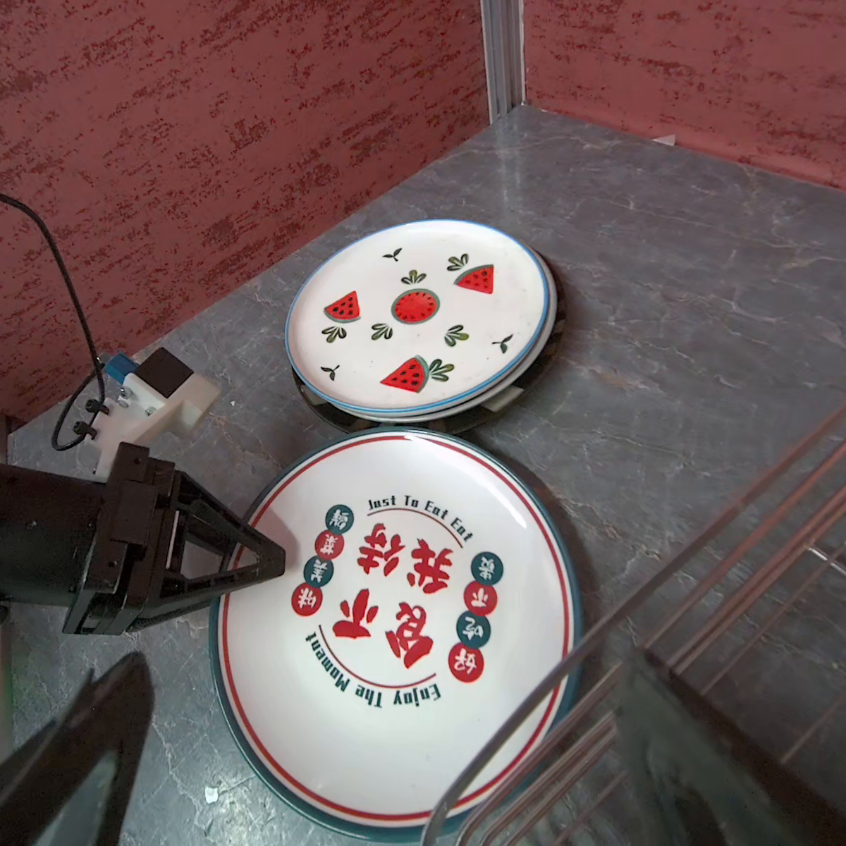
- Is the target, the watermelon plate @ <416, 313>, left or right of where the fingers are?
- Right
- Tell me how much farther the gripper must advance to line up with the watermelon plate @ <416, 313>.
- 319 millimeters
